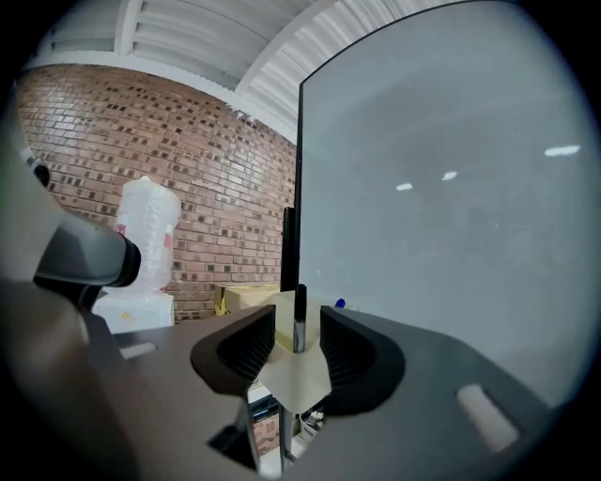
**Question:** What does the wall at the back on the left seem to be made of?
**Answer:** Reddish-brown bricks

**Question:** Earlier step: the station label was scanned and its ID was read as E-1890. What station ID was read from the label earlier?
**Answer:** E-1890

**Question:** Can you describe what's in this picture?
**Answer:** A dark two-fingered gripper is in front of a large whiteboard, with a brick wall, a plastic-wrapped white object and some boxes in the background.

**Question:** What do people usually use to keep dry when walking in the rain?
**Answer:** An umbrella or a raincoat

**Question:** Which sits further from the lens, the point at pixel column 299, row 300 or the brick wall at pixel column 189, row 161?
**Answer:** The brick wall

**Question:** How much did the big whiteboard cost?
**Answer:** The photo doesn't show what the whiteboard cost, so I can't tell.

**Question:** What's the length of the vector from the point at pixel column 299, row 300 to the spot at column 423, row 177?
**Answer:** About 8 inches

